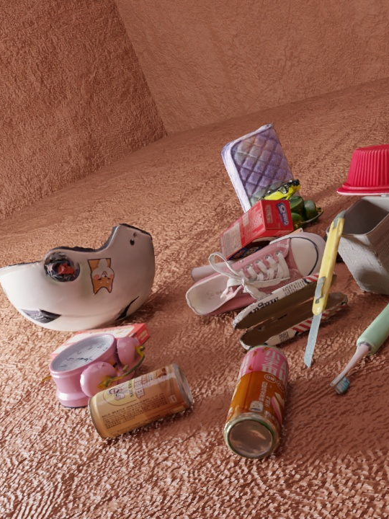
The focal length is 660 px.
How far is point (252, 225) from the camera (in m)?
1.141
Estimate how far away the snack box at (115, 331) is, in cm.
108.0
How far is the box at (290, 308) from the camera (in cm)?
91.5
